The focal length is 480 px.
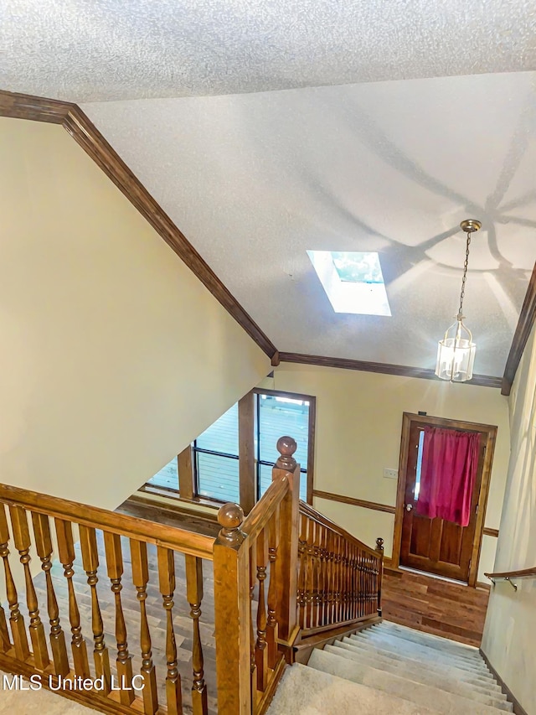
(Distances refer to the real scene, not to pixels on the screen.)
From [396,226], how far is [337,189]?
45 centimetres

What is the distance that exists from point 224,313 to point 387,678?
9.87 ft

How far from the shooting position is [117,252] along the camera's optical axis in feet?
10.2

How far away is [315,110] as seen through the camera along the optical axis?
2.27 meters

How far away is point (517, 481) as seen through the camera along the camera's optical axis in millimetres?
3783

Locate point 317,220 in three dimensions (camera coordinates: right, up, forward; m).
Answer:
(0.32, 0.86, 3.06)

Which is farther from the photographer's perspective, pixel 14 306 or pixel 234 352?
pixel 234 352

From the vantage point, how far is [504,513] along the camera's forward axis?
15.0ft

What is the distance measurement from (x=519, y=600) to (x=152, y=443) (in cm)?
263

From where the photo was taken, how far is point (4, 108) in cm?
224

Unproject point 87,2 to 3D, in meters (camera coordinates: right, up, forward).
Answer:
(-0.40, 0.78, 1.07)

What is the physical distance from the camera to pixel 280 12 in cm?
104

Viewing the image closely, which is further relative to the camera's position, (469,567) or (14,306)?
(469,567)

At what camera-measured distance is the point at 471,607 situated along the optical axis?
5152 millimetres

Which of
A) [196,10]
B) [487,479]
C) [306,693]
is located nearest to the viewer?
[196,10]

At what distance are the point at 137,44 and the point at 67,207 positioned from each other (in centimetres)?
160

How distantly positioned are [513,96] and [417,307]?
206cm

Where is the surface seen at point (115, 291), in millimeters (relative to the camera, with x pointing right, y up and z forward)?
(-981, 427, 3123)

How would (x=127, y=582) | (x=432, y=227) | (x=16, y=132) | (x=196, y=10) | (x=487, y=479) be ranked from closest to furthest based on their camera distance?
(x=196, y=10) → (x=16, y=132) → (x=432, y=227) → (x=127, y=582) → (x=487, y=479)

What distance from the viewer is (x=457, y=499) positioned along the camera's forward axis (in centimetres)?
524

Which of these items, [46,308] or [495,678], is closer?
[46,308]

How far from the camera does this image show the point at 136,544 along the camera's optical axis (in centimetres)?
154

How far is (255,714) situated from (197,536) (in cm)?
80
